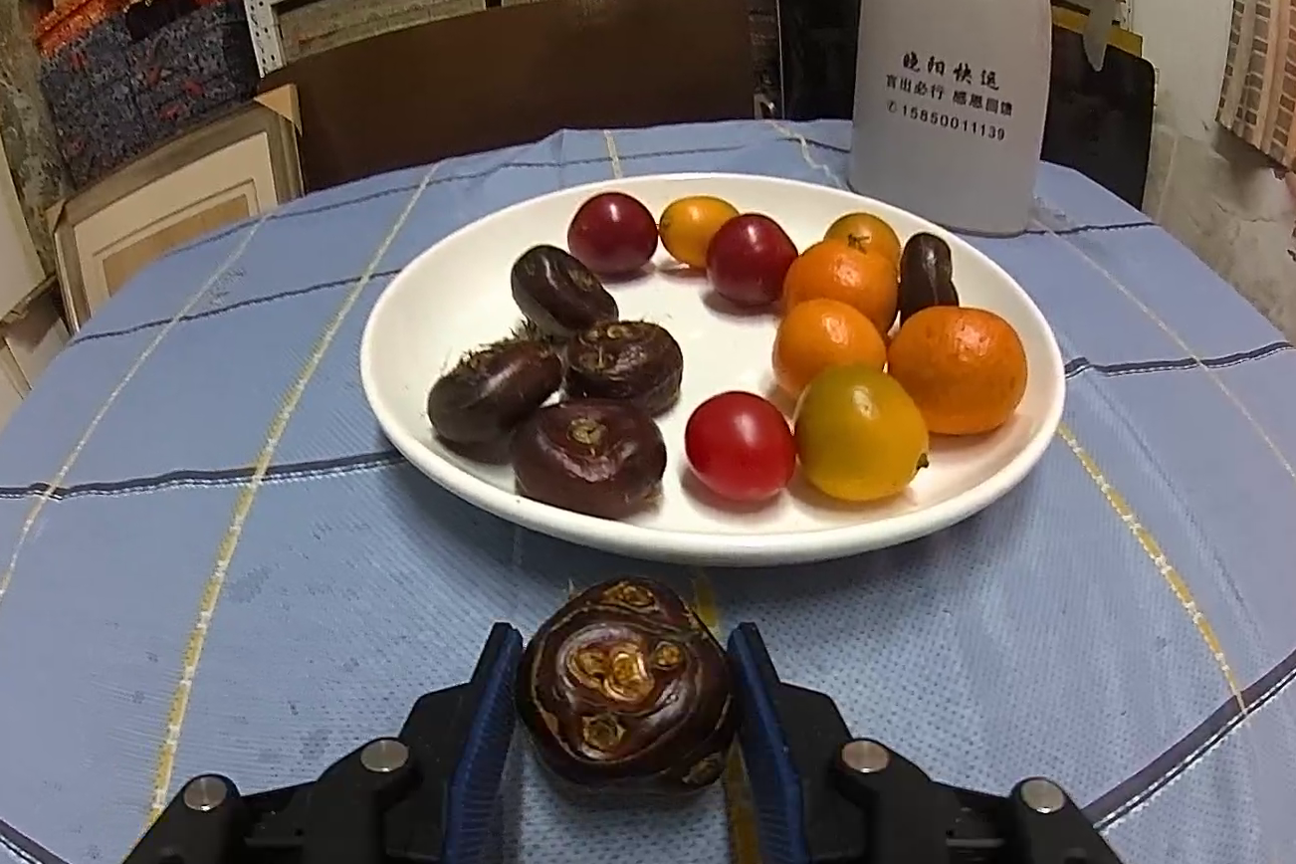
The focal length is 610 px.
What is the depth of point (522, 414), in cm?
16.8
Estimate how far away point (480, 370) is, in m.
0.167
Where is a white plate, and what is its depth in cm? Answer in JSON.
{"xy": [445, 304], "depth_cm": 24.0}
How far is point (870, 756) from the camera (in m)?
0.075
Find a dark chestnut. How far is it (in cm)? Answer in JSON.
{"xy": [622, 695], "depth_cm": 10.3}
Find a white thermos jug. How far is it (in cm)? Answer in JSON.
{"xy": [955, 25], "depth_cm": 24.1}
